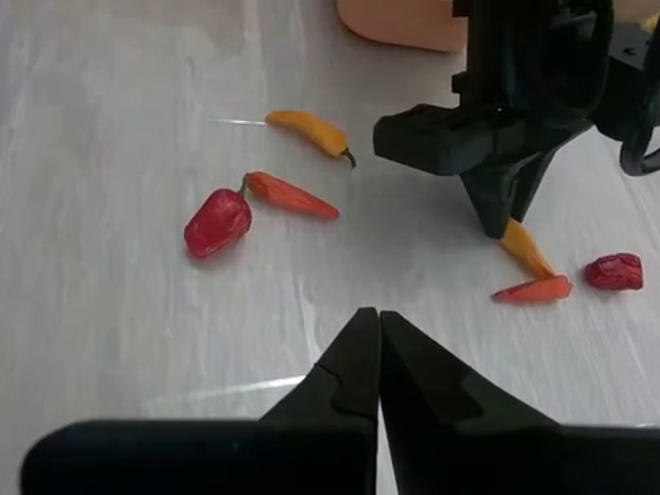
- Is the yellow-orange pepper at (527,250) at less than 700 mm from the camera? Yes or no?
- Yes
- Is the orange-red pepper at (532,288) at less than 130 mm from the camera? Yes or no?
- No
- Is the spot at pixel (172,35) at less than 200 mm from the camera? Yes or no?
- No
